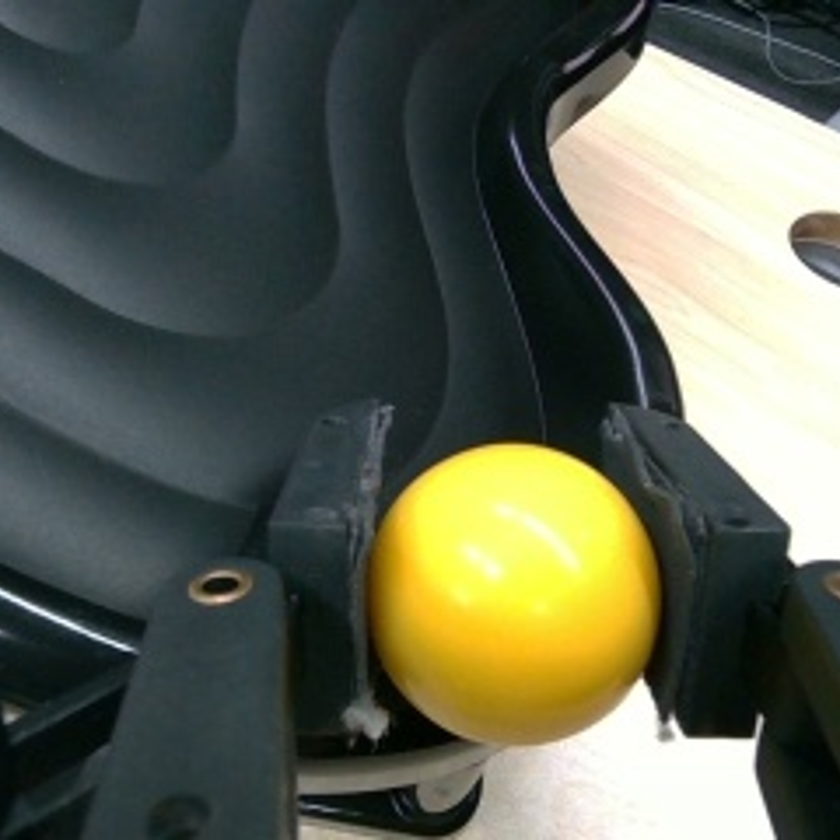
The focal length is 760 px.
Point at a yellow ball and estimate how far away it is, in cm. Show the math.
Location: (512, 554)
Edge pixels: (514, 446), (514, 743)
Span in pixels = 743 - 446 = 297 px
Physical span: about 3.2 cm
Depth = focal length * physical span / span in pixels = 760 * 3.2 / 297 = 8.2 cm
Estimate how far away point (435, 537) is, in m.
0.082
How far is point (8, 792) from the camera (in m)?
0.060
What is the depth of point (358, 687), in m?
0.077
